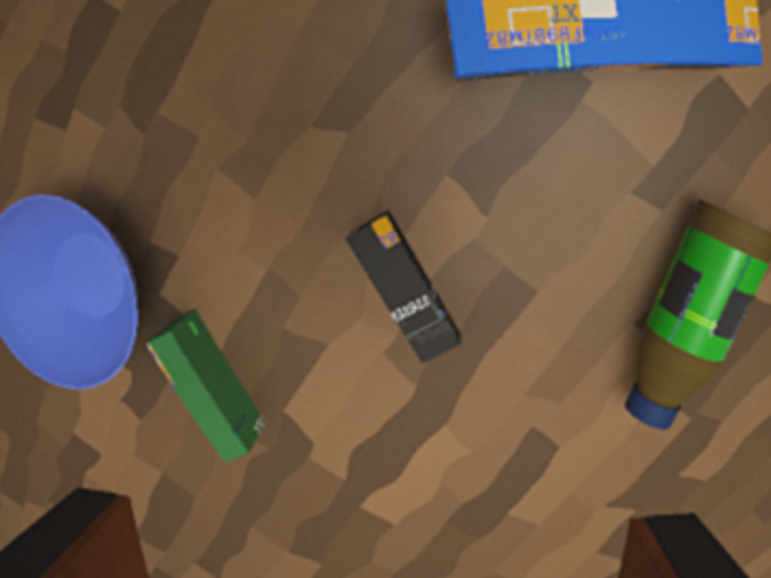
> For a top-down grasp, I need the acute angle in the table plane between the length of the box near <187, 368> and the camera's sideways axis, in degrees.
63 degrees.
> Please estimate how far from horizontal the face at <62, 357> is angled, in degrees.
54 degrees.
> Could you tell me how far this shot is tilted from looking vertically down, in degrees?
19 degrees.
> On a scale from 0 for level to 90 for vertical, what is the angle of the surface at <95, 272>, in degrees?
0 degrees.
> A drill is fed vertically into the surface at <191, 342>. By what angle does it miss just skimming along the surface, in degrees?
1 degree.
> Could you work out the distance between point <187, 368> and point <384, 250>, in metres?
0.124 m.
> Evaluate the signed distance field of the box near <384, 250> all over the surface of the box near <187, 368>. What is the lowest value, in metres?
0.104 m.
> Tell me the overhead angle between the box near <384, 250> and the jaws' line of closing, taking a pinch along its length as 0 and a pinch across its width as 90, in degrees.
60 degrees.
